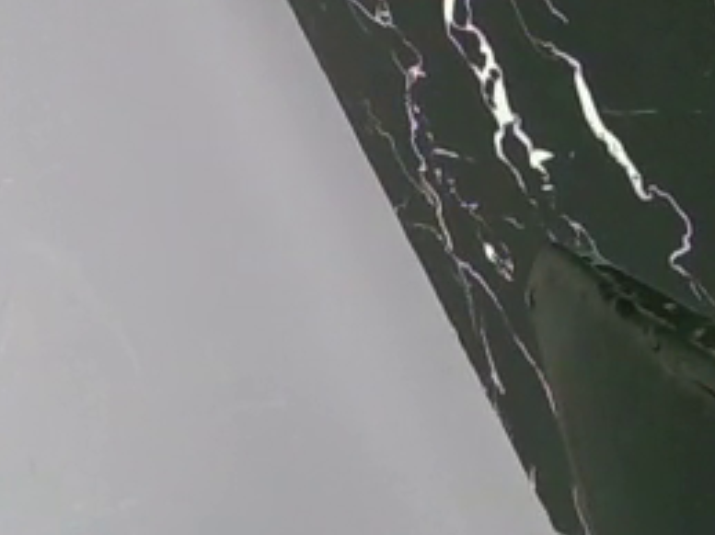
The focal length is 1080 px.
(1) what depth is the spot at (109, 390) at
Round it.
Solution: 19 in, roughly.
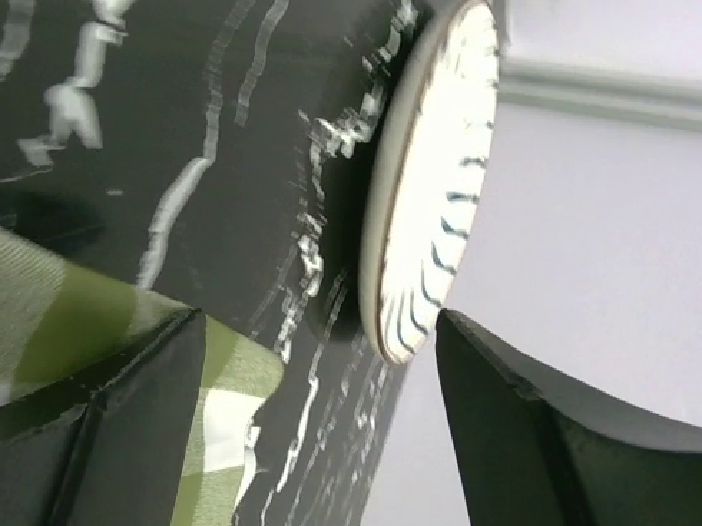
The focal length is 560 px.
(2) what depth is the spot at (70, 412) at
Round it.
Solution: 3 in, roughly.
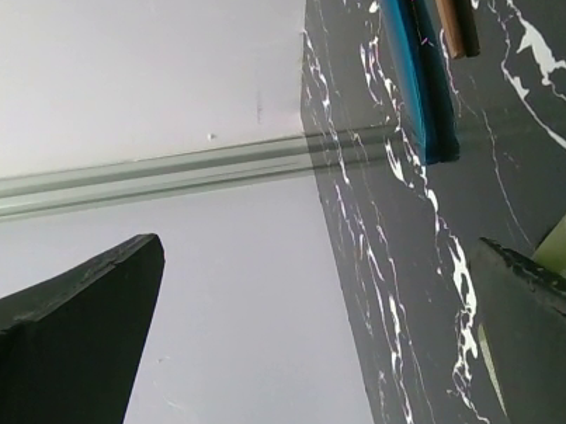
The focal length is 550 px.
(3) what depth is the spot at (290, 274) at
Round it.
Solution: 20 in, roughly.
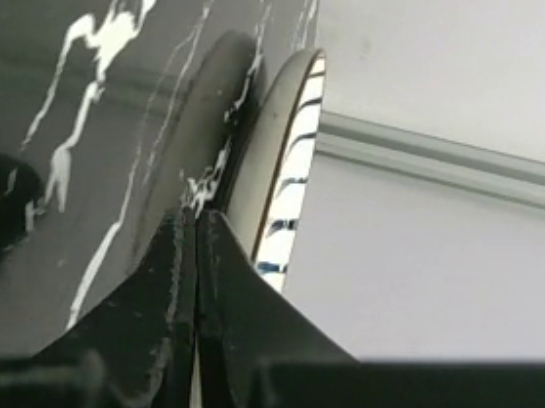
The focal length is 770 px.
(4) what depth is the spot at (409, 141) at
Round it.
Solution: 24 in, roughly.
